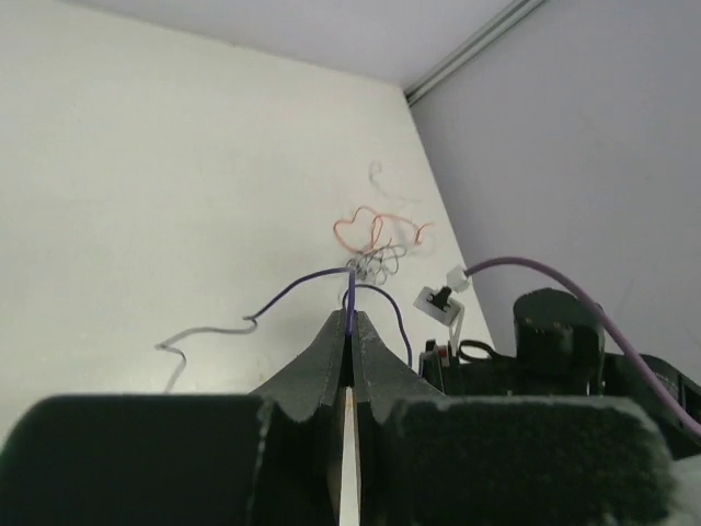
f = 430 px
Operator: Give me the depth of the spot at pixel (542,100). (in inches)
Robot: 30.8
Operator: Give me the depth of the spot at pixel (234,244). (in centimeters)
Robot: 54.2
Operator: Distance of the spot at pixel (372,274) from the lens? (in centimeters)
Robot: 68.5
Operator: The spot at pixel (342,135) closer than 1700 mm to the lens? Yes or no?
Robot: yes
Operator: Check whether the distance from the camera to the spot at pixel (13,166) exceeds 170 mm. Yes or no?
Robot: yes
